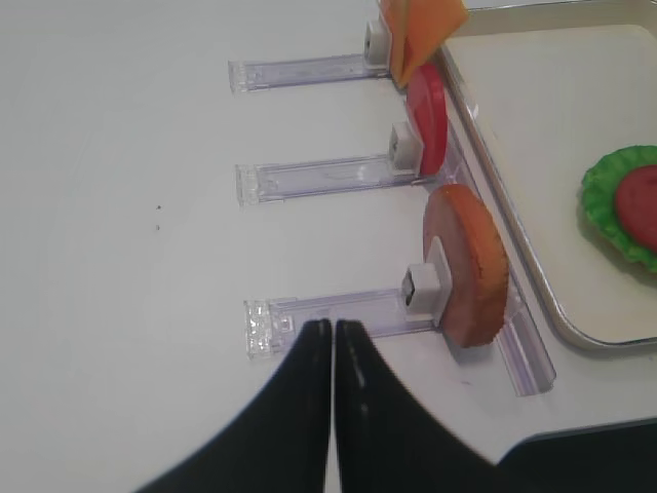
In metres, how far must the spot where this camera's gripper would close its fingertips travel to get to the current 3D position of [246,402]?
0.204

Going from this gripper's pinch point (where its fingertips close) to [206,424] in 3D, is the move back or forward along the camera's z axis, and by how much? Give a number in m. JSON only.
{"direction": "forward", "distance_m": 0.175}

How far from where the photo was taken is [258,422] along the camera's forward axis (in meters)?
0.073

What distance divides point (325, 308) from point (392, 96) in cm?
21.7

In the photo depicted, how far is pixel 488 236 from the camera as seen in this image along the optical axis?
26.4 centimetres

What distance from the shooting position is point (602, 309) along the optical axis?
0.339 m

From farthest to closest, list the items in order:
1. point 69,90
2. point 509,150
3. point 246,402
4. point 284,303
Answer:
point 69,90
point 509,150
point 284,303
point 246,402

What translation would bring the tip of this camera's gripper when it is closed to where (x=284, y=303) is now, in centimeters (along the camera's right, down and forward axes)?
(-3.1, 2.6, 21.8)

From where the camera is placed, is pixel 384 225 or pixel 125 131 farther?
pixel 125 131

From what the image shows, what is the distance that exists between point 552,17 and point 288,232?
358 millimetres

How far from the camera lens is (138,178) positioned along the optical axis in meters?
0.407

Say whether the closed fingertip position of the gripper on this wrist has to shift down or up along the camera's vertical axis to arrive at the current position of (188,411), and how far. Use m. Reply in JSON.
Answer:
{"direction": "down", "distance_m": 0.084}

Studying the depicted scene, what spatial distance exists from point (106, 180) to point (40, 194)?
5.0 centimetres

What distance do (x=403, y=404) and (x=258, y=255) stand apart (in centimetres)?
29.0

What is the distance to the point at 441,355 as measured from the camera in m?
0.319

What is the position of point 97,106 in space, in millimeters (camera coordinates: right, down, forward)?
(-210, -106, 458)

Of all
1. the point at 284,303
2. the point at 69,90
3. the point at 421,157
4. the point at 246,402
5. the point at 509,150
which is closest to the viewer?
the point at 246,402

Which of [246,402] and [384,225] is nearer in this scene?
[246,402]

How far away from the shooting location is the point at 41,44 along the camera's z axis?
0.516 m

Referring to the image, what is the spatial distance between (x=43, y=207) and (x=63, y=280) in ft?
0.241

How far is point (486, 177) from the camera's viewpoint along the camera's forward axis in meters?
0.400

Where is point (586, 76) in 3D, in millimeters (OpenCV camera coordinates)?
(238, -136, 471)

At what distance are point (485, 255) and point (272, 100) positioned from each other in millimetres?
268

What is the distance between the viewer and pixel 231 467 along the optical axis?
61 mm

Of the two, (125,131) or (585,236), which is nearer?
(585,236)

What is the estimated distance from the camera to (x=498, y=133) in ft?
1.421

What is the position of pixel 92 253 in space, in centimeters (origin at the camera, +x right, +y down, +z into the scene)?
(-17.2, 2.2, 36.7)
